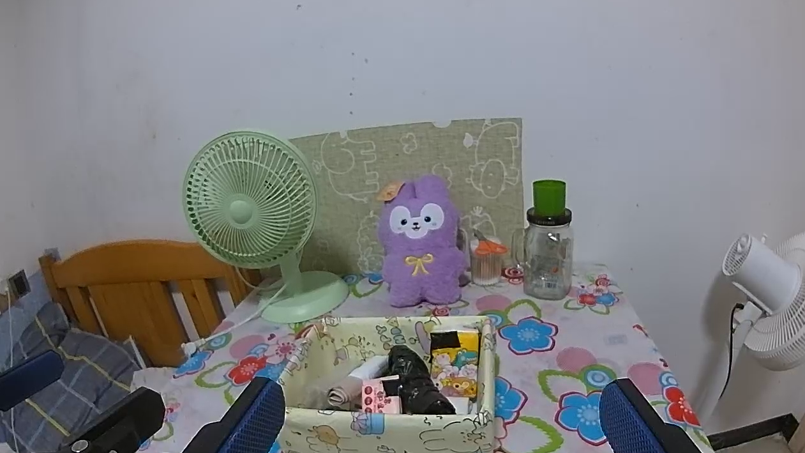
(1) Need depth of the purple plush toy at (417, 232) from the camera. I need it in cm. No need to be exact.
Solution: 63 cm.
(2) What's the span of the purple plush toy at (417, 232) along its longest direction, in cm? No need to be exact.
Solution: 21 cm.
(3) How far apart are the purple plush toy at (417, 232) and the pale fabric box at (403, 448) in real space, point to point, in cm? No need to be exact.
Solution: 39 cm.
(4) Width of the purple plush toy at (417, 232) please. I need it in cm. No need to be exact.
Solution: 12 cm.
